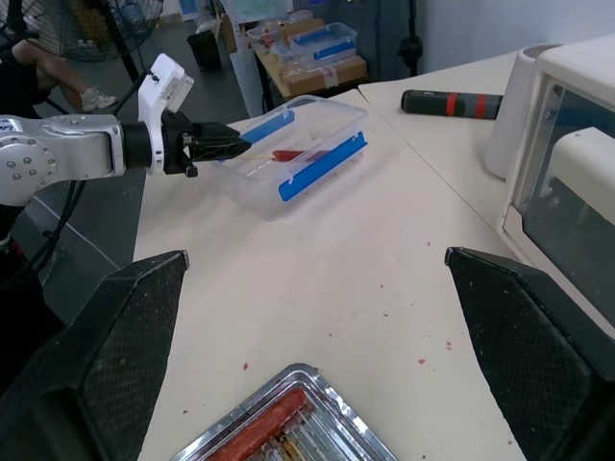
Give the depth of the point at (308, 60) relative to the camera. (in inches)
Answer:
44.6 in.
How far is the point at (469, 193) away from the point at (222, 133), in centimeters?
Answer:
28.8 cm.
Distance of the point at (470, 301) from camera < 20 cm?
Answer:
Yes.
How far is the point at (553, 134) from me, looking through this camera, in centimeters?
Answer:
27.8 cm.
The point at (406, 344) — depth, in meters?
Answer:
0.307 m.
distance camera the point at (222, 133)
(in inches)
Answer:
17.2 in.
